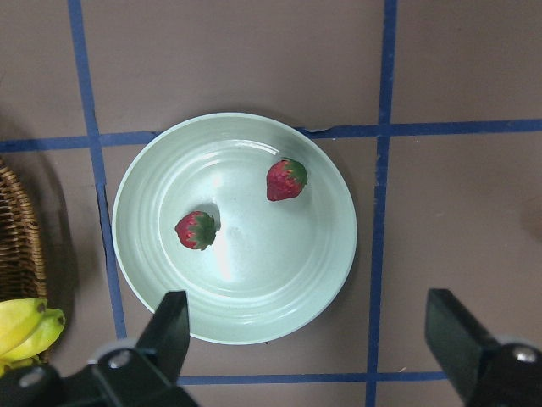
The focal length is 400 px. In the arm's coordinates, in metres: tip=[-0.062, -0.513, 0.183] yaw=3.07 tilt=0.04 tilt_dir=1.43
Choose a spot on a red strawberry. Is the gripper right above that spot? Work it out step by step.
Red strawberry: pixel (286, 175)
Where the gripper would land: (296, 197)
Gap right in the image: about -0.008 m
Gap up in the image: about 0.023 m
Image right, in the arm's axes = (cos(yaw), sin(yaw)) = (cos(3.07), sin(3.07)) = (-0.997, 0.072)
Image up, in the arm's axes = (-sin(yaw), cos(yaw)) = (-0.072, -0.997)
Move = gap right * image right + gap up * image up = -0.008 * (-0.997, 0.072) + 0.023 * (-0.072, -0.997) = (0.006, -0.024) m
New position = tip + move = (-0.062, -0.513) + (0.006, -0.024) = (-0.056, -0.537) m
Distance to move = sqrt(0.006^2 + (-0.024)^2) = 0.025 m
Lined up (within 0.02 m)? 0.025 >= 0.02, so no
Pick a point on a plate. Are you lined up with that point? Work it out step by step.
Plate: pixel (275, 266)
Where the gripper would land: (296, 197)
Gap right in the image: about -0.019 m
Gap up in the image: about -0.062 m
Image right, in the arm's axes = (cos(yaw), sin(yaw)) = (cos(3.07), sin(3.07)) = (-0.997, 0.072)
Image up, in the arm's axes = (-sin(yaw), cos(yaw)) = (-0.072, -0.997)
Move = gap right * image right + gap up * image up = -0.019 * (-0.997, 0.072) + (-0.062) * (-0.072, -0.997) = (0.023, 0.060) m
New position = tip + move = (-0.062, -0.513) + (0.023, 0.060) = (-0.039, -0.453) m
Distance to move = sqrt(0.023^2 + 0.060^2) = 0.064 m
Lined up (within 0.02 m)? 0.064 >= 0.02, so no
